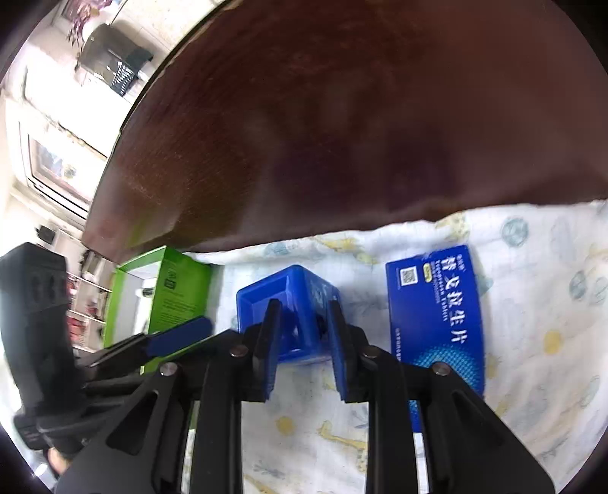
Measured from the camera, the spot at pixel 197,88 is 6.9 cm away.
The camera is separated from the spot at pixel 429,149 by 8.4 cm.
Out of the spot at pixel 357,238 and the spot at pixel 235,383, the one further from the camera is the spot at pixel 357,238.
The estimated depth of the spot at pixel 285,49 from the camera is 5.5 cm.
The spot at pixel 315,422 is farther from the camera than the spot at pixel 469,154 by 5.5 cm.
